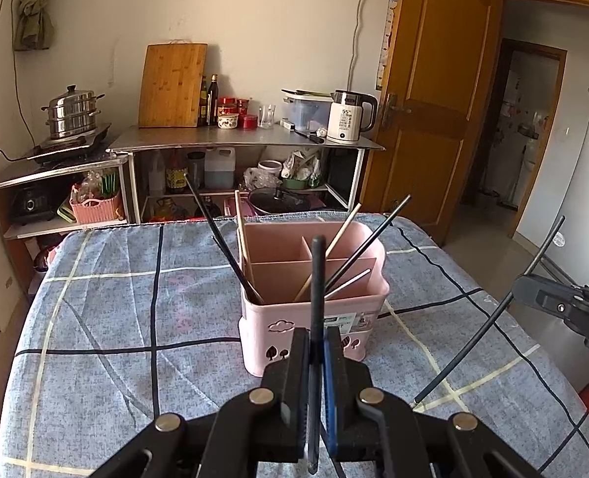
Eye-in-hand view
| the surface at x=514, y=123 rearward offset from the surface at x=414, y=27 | 168 centimeters |
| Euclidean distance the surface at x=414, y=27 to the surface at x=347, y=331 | 154 centimeters |
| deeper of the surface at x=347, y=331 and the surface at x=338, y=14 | the surface at x=338, y=14 |
